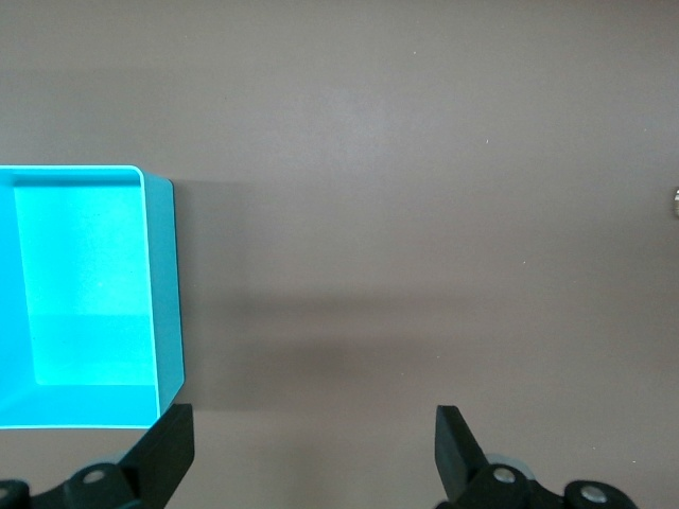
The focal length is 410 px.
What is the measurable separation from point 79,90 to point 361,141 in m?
0.382

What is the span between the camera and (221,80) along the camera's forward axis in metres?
0.539

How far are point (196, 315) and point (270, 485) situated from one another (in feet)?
0.945

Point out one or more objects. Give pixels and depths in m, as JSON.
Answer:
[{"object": "turquoise bin", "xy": [168, 298], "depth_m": 0.533}]

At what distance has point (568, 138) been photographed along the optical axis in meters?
0.550

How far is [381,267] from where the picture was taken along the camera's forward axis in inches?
22.74

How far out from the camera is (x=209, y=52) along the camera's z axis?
534 millimetres

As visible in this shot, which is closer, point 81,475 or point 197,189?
point 81,475

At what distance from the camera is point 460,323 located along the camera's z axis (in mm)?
590

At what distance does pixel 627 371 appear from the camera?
1.970 ft

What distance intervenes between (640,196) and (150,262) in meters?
0.647

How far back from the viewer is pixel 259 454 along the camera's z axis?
622mm

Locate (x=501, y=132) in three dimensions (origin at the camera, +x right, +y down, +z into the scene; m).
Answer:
(0.213, -0.171, 0.549)

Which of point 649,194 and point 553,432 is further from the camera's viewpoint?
point 553,432

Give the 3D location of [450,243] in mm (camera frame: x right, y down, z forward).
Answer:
(150, -22, 572)

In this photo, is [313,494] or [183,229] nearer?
[183,229]

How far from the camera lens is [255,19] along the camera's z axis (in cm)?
52.8

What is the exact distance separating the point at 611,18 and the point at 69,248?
31.01 inches
